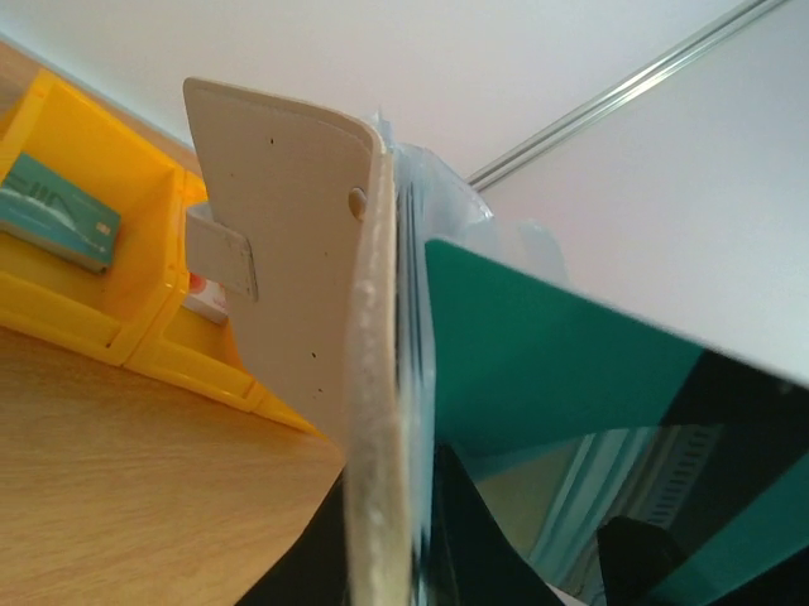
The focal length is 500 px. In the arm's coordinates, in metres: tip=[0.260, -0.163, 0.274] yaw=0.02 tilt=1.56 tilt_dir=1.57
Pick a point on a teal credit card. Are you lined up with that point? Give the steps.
Teal credit card: pixel (46, 211)
Going straight down, the gripper lands: below the image
Error right in the image ≈ -0.127 m
Error up in the image ≈ 0.277 m
Image right, in the arm's axes = (cos(yaw), sin(yaw)) = (cos(0.02), sin(0.02)) = (1.000, 0.020)
Image up, in the arm's axes = (-sin(yaw), cos(yaw)) = (-0.020, 1.000)
Move = error right * image right + error up * image up = -0.127 * (1.000, 0.020) + 0.277 * (-0.020, 1.000) = (-0.133, 0.274) m
New position = tip + move = (0.260, -0.163) + (-0.133, 0.274) = (0.127, 0.111) m
Length of the move = sqrt((-0.133)^2 + 0.274^2) = 0.305 m
Lined up (within 0.02 m)? 0.305 >= 0.02, so no
